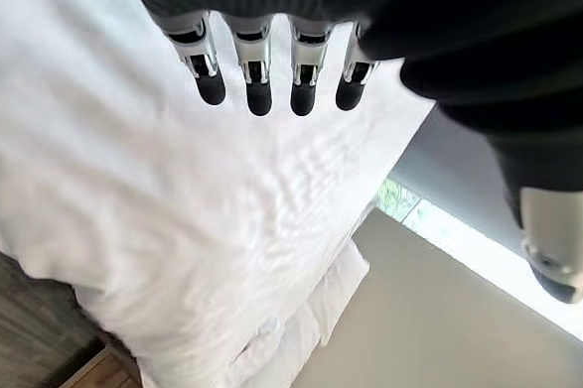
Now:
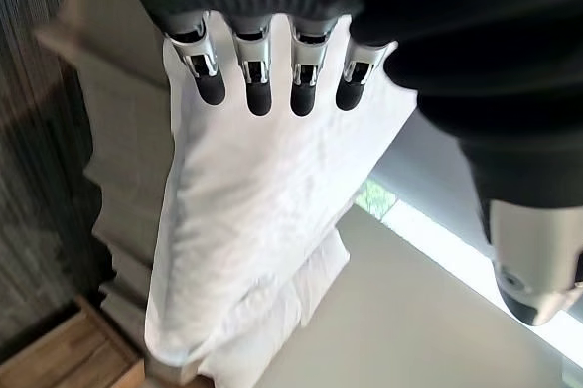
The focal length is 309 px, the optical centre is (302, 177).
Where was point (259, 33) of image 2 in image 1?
on the gripper
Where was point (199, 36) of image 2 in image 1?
on the gripper
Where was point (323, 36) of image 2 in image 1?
on the gripper
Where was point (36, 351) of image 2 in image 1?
out of view
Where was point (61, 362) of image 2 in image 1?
out of view
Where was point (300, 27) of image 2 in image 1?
on the gripper
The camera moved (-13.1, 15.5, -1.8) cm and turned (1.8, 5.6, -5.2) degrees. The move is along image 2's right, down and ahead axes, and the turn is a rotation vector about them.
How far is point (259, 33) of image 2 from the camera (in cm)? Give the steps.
Same point in image 1: it moves with the camera, so can't triangulate
Depth by eye: about 12.0 cm
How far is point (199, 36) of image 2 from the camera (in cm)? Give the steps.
Same point in image 1: it moves with the camera, so can't triangulate
Depth by eye: about 10.8 cm
